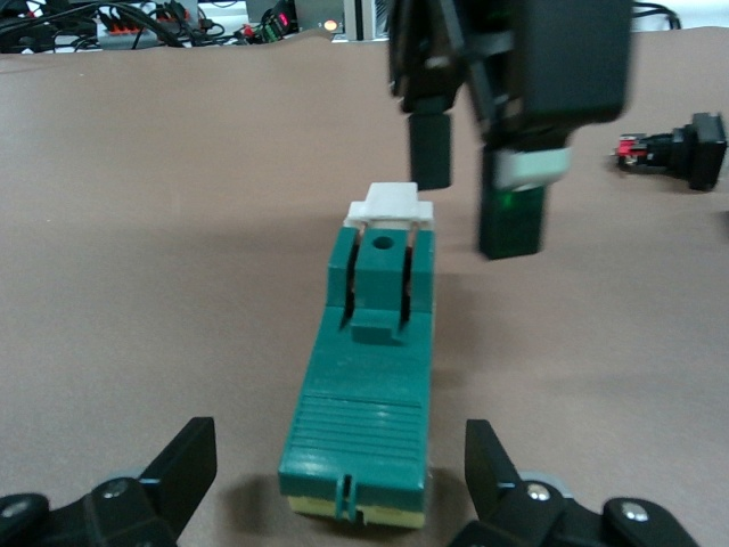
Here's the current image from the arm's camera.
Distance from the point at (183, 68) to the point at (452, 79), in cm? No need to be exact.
50
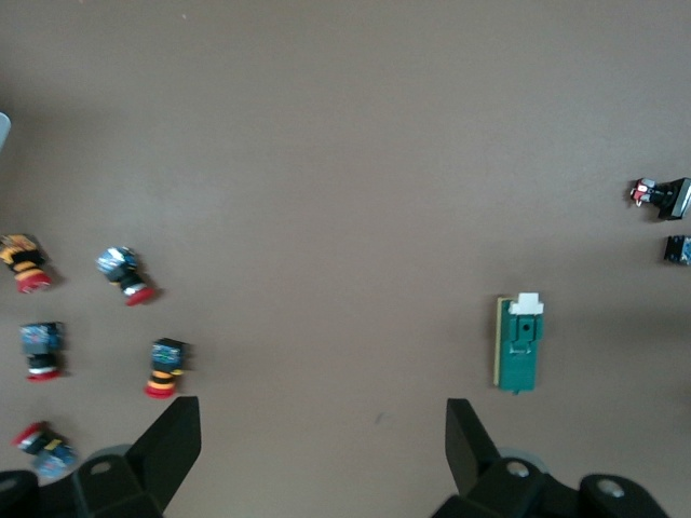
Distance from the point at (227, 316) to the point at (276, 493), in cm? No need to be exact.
27
